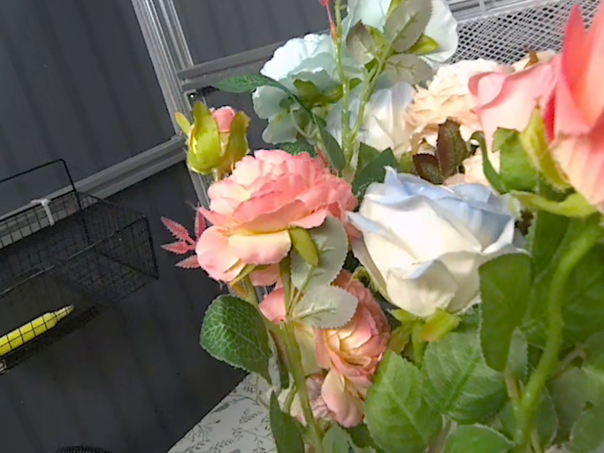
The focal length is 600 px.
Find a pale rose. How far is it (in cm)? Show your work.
Pixel: (279, 193)
Edge pixels: (196, 252), (326, 166)
Size in pixels = √((326 − 196)² + (252 − 166)²) = 156 px
Actual size ≈ 6.8 cm
Depth = focal length × actual size / size in pixels = 600 × 6.8 / 156 = 26.2 cm
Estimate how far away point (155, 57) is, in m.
0.954
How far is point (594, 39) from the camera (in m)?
0.149
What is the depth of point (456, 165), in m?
0.310
